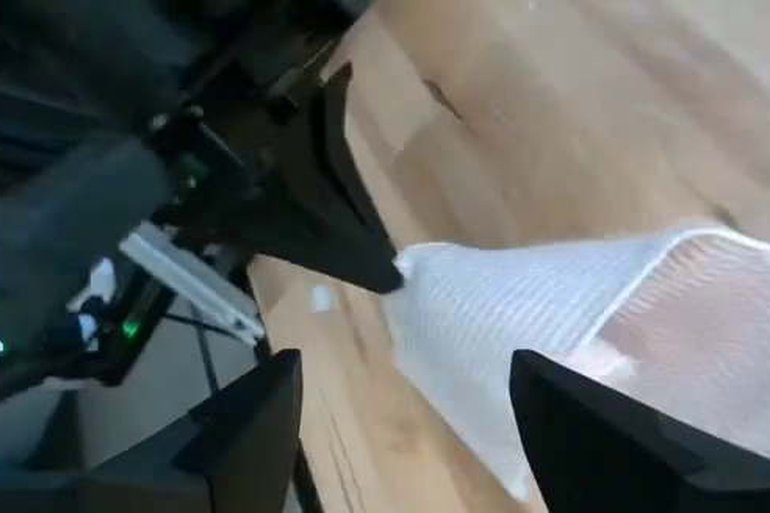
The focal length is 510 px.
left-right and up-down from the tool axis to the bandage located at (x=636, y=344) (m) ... 0.086 to the right, 0.026 down
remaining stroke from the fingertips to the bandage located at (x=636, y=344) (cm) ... 6.1
